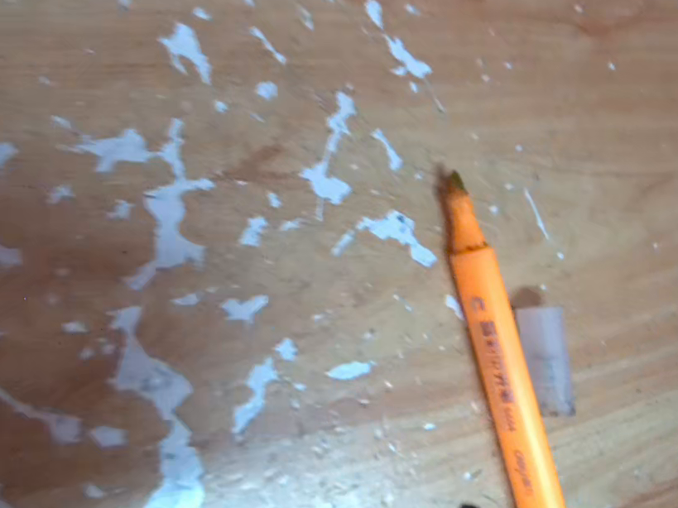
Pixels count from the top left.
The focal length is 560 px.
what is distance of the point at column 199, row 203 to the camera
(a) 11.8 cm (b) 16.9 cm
b
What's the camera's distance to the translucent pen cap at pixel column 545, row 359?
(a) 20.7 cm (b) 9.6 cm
a
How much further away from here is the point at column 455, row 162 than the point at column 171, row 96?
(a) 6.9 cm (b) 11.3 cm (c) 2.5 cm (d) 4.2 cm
d
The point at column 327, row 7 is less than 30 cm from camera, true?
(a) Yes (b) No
a
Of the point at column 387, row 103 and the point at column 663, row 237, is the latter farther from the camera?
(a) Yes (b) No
a
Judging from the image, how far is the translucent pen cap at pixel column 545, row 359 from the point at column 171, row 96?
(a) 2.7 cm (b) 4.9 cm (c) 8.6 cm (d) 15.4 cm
d
